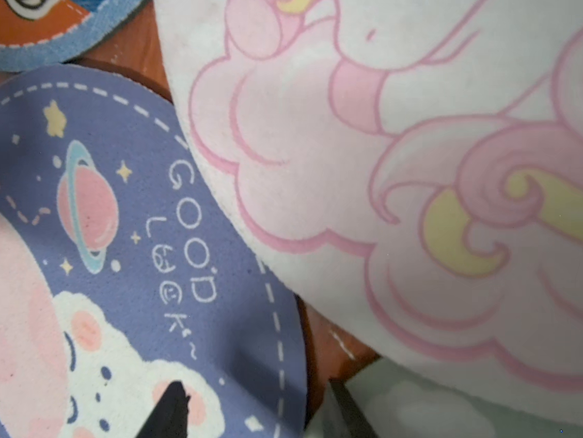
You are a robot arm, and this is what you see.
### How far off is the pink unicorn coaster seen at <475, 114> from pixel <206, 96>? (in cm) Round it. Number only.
6

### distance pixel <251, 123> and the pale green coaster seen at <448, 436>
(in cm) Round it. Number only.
9

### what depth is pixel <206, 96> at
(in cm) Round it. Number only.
9

